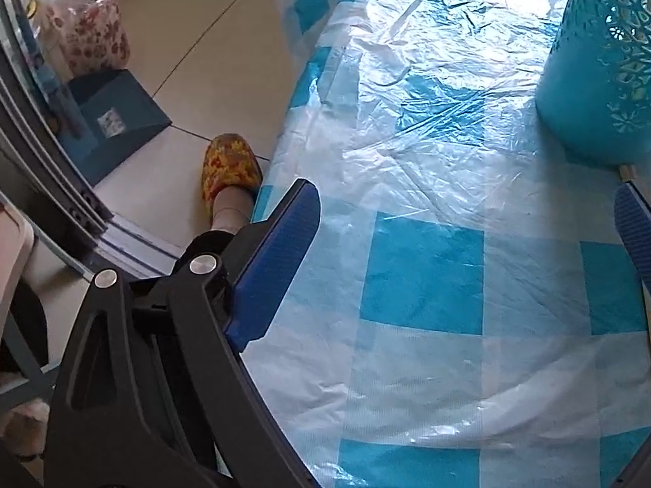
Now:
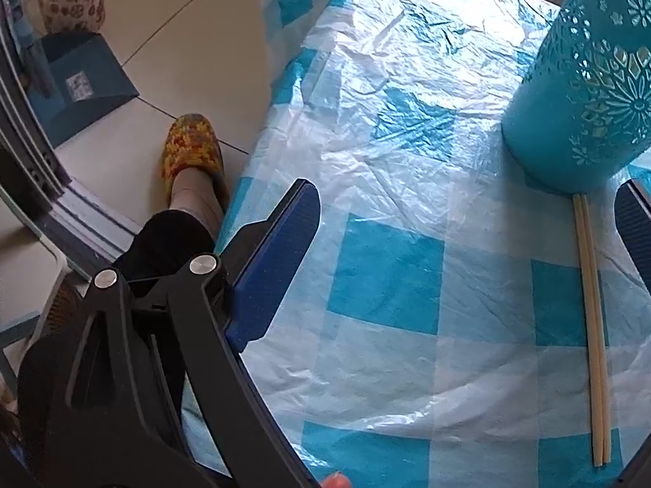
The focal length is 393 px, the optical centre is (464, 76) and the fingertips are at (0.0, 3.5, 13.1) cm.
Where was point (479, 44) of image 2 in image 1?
[503, 21]
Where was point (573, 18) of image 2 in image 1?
out of view
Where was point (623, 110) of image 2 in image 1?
out of view
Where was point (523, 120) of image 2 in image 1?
[556, 92]
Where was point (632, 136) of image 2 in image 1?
out of view
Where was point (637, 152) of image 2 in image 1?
out of view
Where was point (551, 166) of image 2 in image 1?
[592, 138]
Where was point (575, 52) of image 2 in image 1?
[600, 9]
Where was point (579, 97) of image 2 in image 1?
[612, 58]
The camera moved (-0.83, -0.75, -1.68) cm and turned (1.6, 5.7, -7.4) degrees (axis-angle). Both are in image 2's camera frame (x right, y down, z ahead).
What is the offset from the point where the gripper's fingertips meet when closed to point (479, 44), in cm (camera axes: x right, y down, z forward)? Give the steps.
In image 1: (503, 21)
Lens distortion: small
Without the rotation = (503, 21) rotated by (-1.6, -5.7, 7.4) degrees = (470, 35)
Disparity in x = 470 − 479 = -9 px, too small to triangulate
Depth ≈ 36.1 cm
Right of the camera = (x − centre x) × depth ÷ focal length = (479 − 464) × 36.1 ÷ 393 = 1.4 cm
Down from the camera = (y − centre y) × depth ÷ focal length = (44 − 76) × 36.1 ÷ 393 = -2.9 cm
Offset = (right, down, depth) − fingertips = (1.4, -2.9, 36.1) − (0.0, 3.5, 13.1) = (1.4, -6.4, 23.0) cm
Between the fingers? no
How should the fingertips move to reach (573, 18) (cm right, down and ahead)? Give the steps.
In image 1: out of view, so can't triangulate
Depth ≈ 22.3 cm
Right of the camera ≈ 6.4 cm
Down from the camera ≈ -3.4 cm
Offset = (right, down, depth) − fingertips = (6.4, -3.4, 22.3) − (0.0, 3.5, 13.1) = (6.4, -6.9, 9.2) cm
Between the fingers? no
